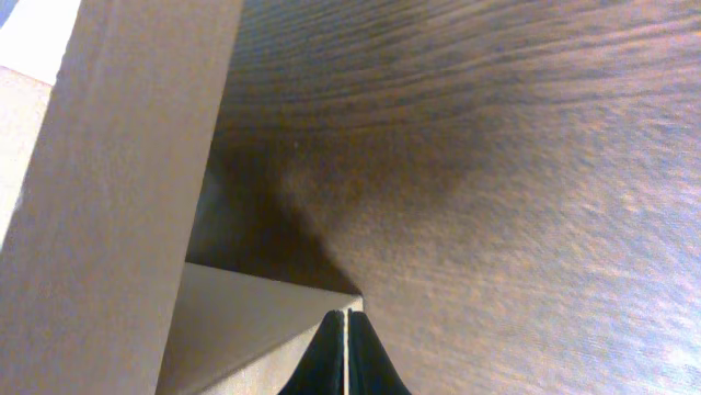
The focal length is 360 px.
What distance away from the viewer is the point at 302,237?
0.19 meters

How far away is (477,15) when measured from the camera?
0.396 ft

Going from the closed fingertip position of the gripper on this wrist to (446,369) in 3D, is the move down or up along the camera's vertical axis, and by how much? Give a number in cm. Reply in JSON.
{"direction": "down", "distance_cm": 3.7}

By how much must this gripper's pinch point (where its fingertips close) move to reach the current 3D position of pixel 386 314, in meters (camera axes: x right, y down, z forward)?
(0.018, 0.019, 0.067)

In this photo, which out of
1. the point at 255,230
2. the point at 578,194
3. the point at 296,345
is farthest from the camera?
the point at 255,230

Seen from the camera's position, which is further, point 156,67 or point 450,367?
point 450,367

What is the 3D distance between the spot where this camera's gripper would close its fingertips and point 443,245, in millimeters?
61

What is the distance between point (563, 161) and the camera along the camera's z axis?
0.11 meters

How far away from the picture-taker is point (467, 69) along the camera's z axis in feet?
0.41

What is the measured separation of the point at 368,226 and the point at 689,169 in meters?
0.11

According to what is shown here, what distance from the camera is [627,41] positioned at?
0.321ft

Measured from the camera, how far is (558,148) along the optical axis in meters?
0.11

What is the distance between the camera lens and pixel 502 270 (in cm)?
12.7

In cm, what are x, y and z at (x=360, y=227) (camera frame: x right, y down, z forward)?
(0.6, 1.4, 16.4)

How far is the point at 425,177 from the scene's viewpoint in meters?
0.14

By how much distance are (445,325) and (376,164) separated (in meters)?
0.07

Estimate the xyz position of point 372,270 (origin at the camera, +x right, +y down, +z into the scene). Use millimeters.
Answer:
(12, 34, 163)

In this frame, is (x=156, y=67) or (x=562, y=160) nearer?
(x=156, y=67)

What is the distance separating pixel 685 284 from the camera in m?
0.10

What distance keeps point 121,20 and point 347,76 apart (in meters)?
0.10

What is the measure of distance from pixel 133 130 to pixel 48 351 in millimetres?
45

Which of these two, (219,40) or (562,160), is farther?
(562,160)

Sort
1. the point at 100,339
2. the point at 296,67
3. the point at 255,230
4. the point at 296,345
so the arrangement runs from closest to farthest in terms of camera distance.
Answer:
the point at 100,339 → the point at 296,345 → the point at 296,67 → the point at 255,230

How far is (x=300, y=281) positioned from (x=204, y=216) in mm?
94

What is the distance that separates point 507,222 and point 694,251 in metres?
0.05

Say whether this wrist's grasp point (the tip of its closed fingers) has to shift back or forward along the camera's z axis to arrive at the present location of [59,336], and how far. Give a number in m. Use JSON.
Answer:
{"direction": "back", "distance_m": 0.027}

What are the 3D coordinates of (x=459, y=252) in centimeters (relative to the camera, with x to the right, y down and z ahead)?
(4.3, 2.2, 13.6)
